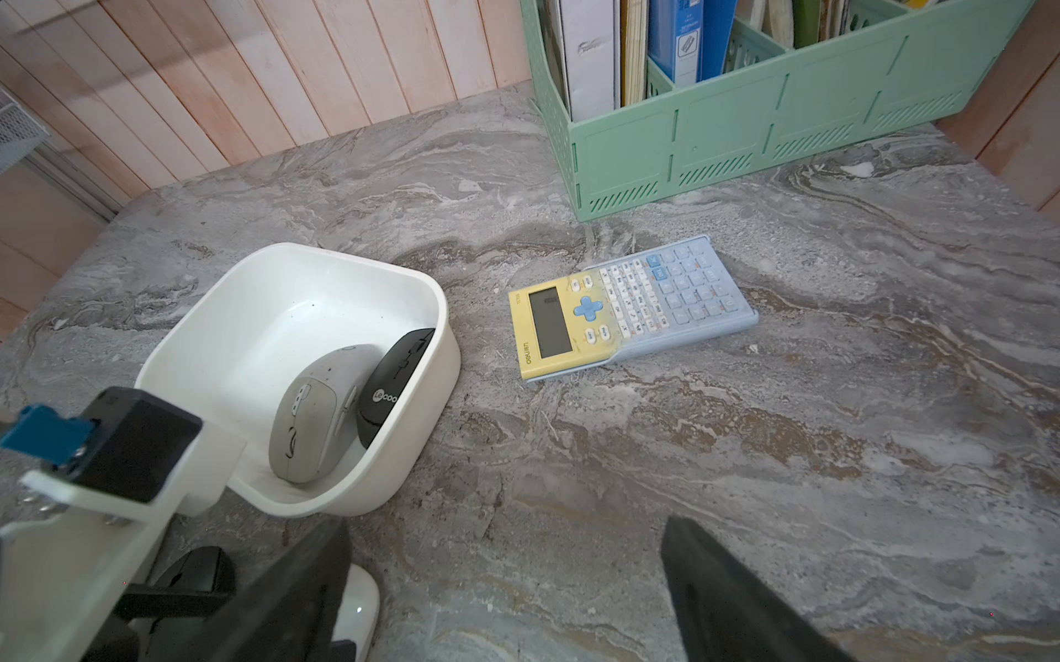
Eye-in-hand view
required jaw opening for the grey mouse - 5.9 cm
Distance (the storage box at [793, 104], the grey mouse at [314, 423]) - 43.4 cm
